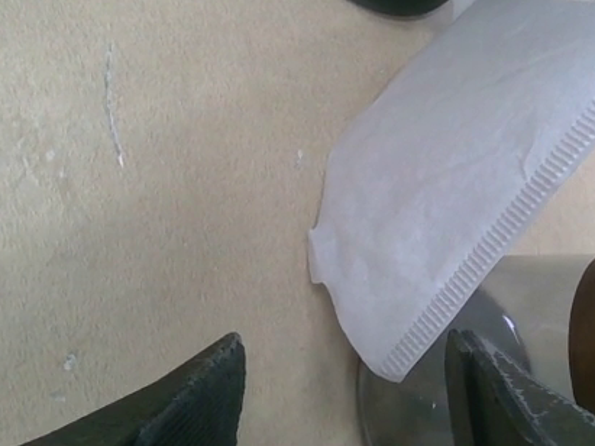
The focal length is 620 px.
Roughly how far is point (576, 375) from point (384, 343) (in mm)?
48

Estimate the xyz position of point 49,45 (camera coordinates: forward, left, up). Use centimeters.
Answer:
(17.4, 6.4, 4.6)

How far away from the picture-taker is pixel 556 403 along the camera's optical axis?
0.093m

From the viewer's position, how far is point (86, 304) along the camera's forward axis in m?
0.161

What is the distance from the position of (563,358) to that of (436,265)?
0.038 meters

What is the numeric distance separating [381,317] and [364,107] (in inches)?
3.58

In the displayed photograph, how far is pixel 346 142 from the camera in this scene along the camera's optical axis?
20.9 centimetres

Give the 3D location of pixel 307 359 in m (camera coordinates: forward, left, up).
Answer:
(0.186, -0.004, -0.041)

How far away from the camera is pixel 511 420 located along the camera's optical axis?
3.43 inches

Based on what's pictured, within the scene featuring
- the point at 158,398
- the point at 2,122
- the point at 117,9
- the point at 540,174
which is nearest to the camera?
the point at 158,398

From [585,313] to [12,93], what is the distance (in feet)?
0.490

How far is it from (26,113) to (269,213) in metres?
0.069

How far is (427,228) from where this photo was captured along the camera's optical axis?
0.161m

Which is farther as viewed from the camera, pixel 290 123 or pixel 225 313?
pixel 290 123

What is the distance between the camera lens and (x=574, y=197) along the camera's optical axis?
0.276m

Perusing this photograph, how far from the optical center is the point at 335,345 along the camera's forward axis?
193 millimetres

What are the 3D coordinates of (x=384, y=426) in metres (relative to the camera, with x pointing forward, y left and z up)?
(0.189, -0.027, -0.063)

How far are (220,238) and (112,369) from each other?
46mm

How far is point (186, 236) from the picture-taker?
0.178m

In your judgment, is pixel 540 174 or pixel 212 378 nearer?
pixel 212 378

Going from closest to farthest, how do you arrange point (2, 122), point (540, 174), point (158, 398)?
point (158, 398)
point (540, 174)
point (2, 122)

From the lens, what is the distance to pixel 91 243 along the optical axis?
16.6 centimetres
